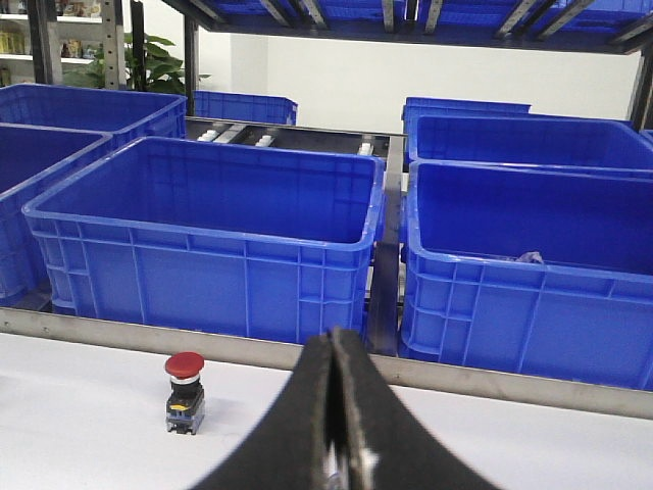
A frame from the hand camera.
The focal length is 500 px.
closer one (the spot at [596, 264], the spot at [612, 132])	spot at [596, 264]
the spot at [352, 172]-the spot at [122, 34] closer to camera	spot at [352, 172]
Distance (the spot at [596, 264], the spot at [416, 215]) (centimetres)	39.1
more distant of the spot at [416, 215] / the spot at [269, 137]	spot at [269, 137]
the spot at [240, 393] range from camera (centimetres)	57.9
estimated 3D distance, the spot at [269, 137] to the spot at [240, 393] (centimetres)	100.8
